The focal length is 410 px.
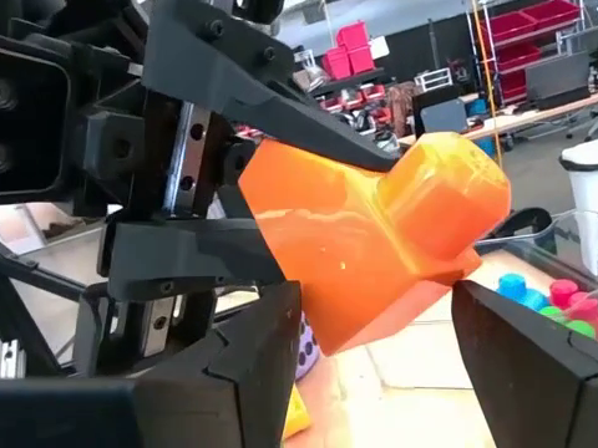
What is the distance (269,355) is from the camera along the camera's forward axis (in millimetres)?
74

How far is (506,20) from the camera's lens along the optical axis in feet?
14.360

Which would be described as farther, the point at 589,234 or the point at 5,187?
the point at 589,234

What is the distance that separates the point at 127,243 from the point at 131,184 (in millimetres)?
23

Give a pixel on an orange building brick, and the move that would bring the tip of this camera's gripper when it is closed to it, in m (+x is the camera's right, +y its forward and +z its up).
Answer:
(371, 243), offset (-0.004, -0.017, 0.015)

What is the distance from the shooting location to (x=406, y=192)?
0.280 feet

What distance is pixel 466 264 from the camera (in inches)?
3.62

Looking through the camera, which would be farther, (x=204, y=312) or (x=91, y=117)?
(x=204, y=312)

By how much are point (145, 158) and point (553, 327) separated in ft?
0.438

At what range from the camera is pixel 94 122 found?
0.437 feet

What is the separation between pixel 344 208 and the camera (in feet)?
0.315

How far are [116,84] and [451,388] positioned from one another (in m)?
0.378

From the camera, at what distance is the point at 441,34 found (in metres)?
4.619

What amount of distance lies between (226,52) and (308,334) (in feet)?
1.322

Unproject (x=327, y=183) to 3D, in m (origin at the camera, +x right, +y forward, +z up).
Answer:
(0.007, 0.101, 0.010)

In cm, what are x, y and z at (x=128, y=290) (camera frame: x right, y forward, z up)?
(-5.7, 14.0, -2.2)

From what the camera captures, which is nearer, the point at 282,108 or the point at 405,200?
the point at 405,200

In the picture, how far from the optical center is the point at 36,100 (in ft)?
0.431
